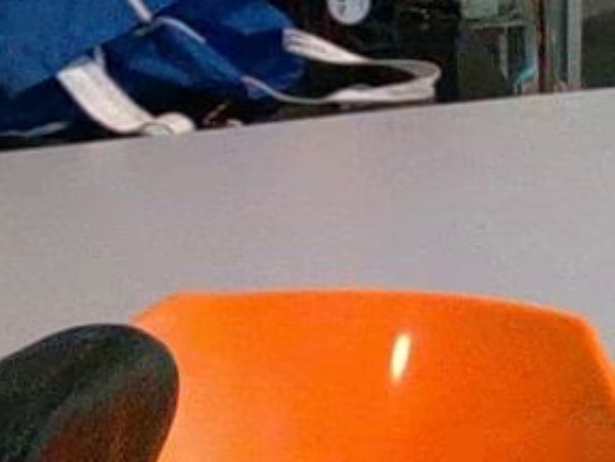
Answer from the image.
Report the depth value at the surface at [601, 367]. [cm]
24.0 cm
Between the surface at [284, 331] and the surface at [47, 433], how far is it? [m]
0.224 m
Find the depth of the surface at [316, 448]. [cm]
28.3 cm
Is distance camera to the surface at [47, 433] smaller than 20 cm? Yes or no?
yes
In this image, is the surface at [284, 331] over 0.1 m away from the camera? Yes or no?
yes
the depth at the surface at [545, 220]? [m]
0.473 m
